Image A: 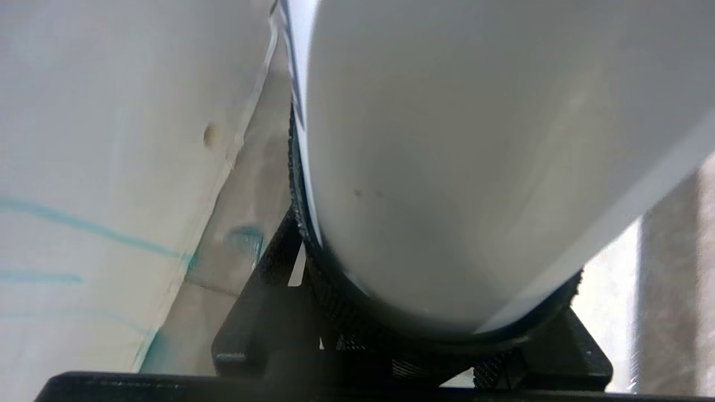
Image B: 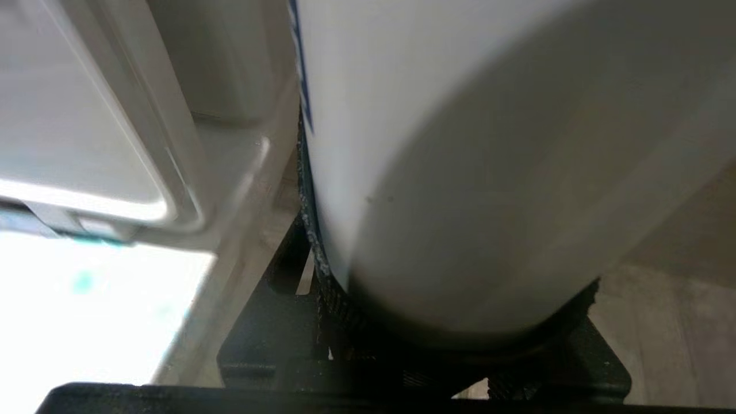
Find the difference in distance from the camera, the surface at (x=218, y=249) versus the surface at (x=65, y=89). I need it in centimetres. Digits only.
9.5
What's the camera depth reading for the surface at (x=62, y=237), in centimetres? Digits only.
22.6
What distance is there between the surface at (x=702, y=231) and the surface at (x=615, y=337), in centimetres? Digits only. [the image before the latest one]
9.4
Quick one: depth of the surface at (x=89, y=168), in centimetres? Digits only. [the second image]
16.6
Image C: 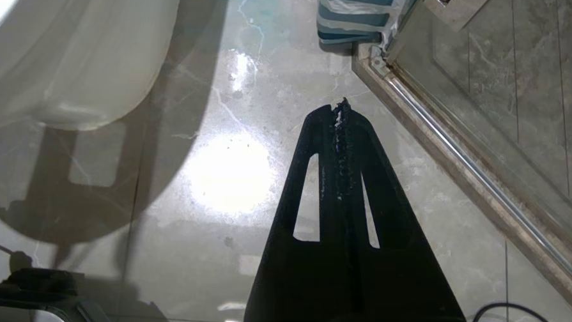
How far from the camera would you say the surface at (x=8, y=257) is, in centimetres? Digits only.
61.7
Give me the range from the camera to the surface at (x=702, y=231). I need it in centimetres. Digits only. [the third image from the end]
24.1
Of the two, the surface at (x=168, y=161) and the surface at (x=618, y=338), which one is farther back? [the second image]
surface at (x=618, y=338)
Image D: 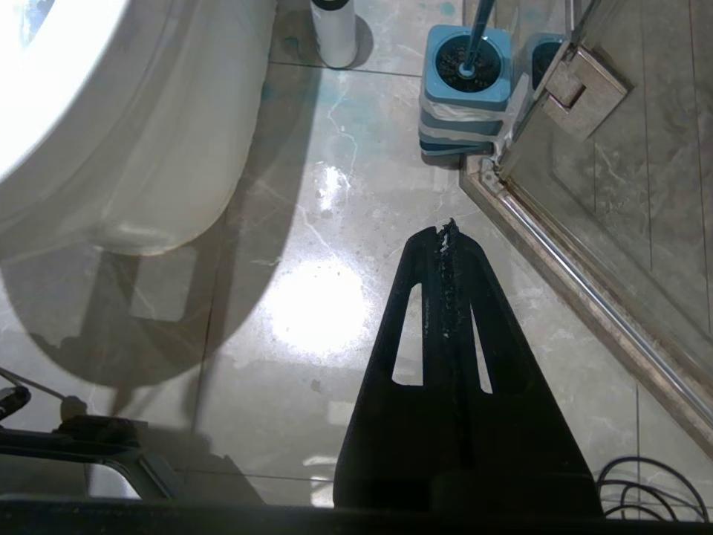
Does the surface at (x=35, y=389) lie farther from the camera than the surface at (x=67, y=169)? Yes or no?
Yes.
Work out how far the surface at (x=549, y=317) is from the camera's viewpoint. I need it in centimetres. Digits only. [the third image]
57.0
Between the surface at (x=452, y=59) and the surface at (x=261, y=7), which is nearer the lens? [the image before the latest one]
surface at (x=452, y=59)
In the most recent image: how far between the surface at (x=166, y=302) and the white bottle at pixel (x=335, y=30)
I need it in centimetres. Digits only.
43.6
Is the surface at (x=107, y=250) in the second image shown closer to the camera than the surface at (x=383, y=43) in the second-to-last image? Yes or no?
Yes.
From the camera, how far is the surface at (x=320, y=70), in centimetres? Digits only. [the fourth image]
72.9
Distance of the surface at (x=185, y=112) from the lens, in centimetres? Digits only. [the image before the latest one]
66.0
